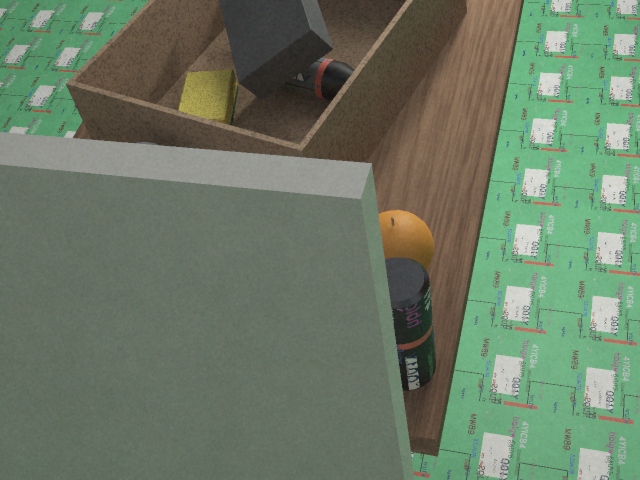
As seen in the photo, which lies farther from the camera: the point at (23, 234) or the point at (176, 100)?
the point at (176, 100)

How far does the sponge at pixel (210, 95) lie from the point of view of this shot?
1057 millimeters

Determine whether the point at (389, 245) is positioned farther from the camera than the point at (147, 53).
no

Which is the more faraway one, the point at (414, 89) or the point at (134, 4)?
the point at (134, 4)

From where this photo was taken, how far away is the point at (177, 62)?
1124 millimeters

